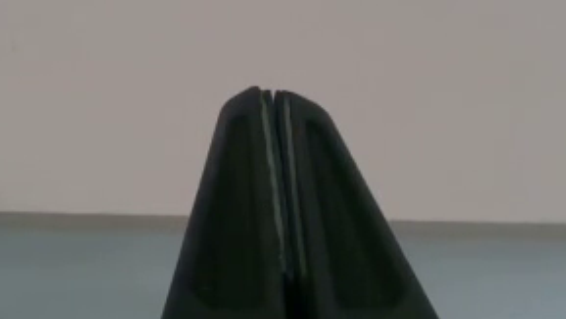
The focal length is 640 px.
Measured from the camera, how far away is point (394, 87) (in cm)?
36.1

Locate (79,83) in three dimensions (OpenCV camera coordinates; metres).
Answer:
(-0.114, -0.043, 0.346)

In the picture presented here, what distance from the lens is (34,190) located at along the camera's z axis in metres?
0.317

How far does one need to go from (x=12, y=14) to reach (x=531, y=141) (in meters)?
0.308

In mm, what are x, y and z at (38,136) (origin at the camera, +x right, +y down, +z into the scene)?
(-130, -12, 327)

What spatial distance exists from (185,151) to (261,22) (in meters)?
0.105

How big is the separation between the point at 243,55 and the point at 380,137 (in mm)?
92

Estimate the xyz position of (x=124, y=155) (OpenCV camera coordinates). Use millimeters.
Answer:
(-82, -2, 324)

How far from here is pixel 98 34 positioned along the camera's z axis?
370 mm

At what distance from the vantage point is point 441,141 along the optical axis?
0.343m

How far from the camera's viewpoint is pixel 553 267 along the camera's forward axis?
0.363 meters

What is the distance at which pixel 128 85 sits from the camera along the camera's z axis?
1.140ft

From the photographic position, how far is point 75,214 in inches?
12.52

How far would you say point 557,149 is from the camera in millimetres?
350

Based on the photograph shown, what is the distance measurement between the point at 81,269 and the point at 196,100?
13.2cm

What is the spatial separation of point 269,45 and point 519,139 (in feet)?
0.478

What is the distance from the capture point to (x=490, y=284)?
38.0cm

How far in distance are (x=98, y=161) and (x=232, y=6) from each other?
0.435 feet
